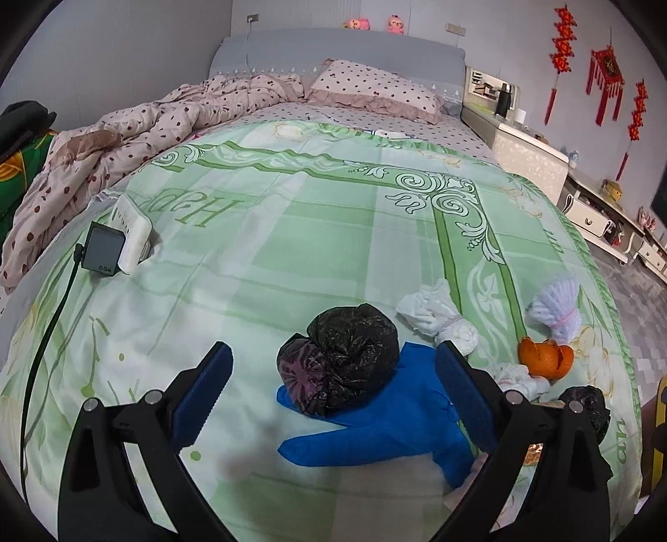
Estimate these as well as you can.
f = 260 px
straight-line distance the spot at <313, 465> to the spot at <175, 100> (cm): 171.6
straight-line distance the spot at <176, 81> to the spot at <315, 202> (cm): 194.9
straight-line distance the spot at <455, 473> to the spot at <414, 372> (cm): 9.0
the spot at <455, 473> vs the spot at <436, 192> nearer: spot at <455, 473>
